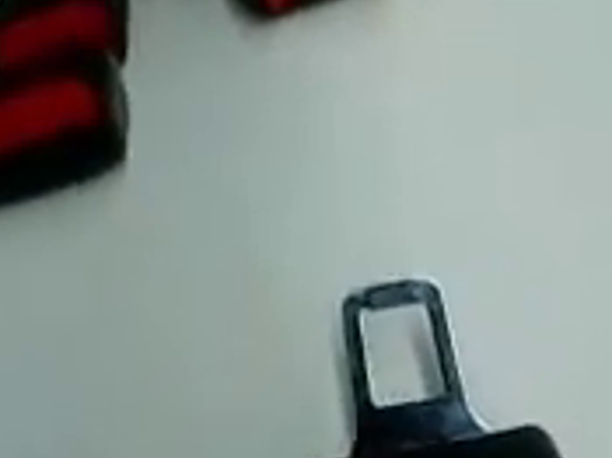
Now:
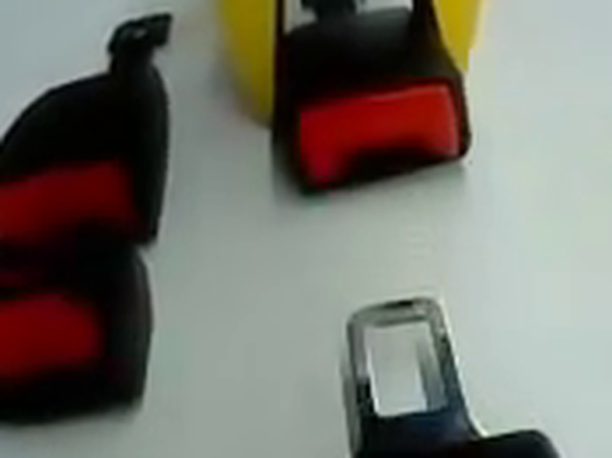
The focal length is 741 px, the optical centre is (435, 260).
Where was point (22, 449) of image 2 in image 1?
[41, 211]
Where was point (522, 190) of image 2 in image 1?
[407, 6]
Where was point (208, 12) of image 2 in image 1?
out of view
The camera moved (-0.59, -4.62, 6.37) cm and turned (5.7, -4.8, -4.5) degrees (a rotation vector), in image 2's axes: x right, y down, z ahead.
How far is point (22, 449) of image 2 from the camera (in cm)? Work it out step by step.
Match in image 1: (41, 211)
Lens distortion: too large to triangulate
Depth ≈ 14.7 cm
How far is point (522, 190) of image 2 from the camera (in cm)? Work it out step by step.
Match in image 1: (407, 6)
Lens distortion: too large to triangulate
Depth ≈ 20.1 cm
